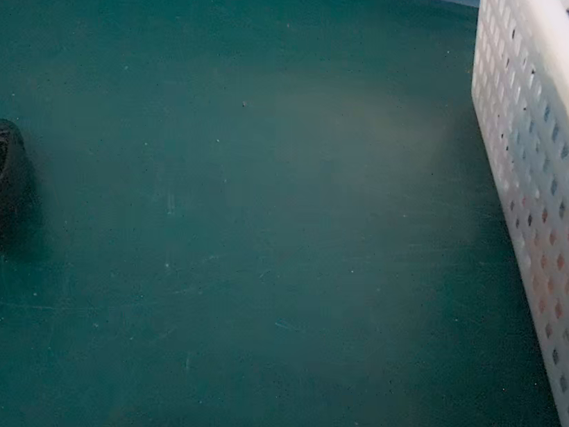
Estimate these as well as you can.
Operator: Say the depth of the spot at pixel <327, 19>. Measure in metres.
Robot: I'd say 0.32 metres.
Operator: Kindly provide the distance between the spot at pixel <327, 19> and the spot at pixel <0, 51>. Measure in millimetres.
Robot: Around 188 millimetres, point to point.
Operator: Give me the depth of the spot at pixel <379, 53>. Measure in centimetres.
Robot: The spot at pixel <379, 53> sits about 30 centimetres away.
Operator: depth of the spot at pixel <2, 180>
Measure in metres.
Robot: Approximately 0.19 metres.
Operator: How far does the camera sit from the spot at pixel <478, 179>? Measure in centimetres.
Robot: That's 24 centimetres.
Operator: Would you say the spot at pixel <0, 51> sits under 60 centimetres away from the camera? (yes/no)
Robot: Yes
